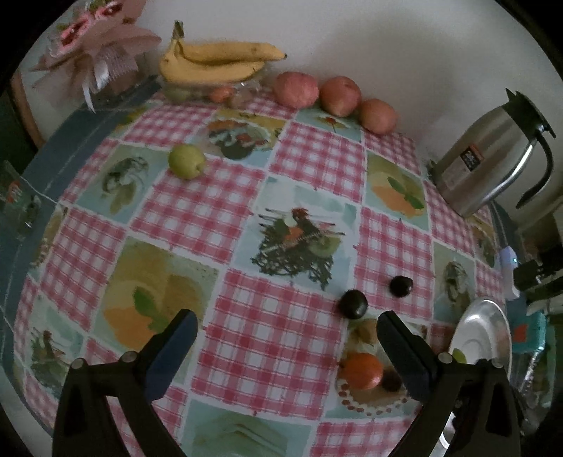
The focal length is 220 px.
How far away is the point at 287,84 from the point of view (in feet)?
0.900

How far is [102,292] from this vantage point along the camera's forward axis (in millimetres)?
159

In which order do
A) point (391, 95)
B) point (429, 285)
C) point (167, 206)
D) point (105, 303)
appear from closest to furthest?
1. point (105, 303)
2. point (167, 206)
3. point (429, 285)
4. point (391, 95)

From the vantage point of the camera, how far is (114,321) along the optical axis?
153 mm

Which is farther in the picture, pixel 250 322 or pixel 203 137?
pixel 203 137

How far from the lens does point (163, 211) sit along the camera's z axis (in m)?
0.207

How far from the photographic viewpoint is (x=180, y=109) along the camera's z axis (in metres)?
0.275

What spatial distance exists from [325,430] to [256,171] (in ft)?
0.962

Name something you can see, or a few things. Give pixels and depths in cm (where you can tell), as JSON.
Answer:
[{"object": "green fruit", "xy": [187, 161], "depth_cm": 20.0}, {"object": "pink bouquet", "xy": [99, 46]}]

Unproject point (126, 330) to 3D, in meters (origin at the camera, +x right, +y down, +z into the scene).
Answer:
(-0.151, 0.079, 0.152)

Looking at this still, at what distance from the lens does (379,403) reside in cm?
16.7

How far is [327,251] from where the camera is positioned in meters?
0.223

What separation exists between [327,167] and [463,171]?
0.243 m

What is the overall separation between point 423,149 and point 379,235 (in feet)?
0.971

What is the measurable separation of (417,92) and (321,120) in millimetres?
214

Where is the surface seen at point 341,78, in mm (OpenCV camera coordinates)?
(98, -295, 284)

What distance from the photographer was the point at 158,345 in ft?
0.231

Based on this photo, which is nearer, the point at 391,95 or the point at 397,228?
the point at 397,228
